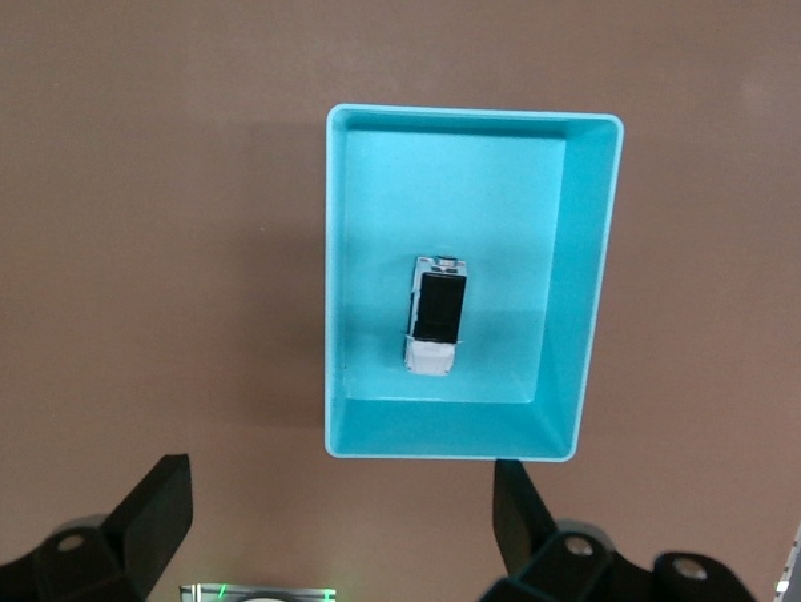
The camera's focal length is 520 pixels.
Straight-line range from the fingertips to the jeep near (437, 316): 13.8in.
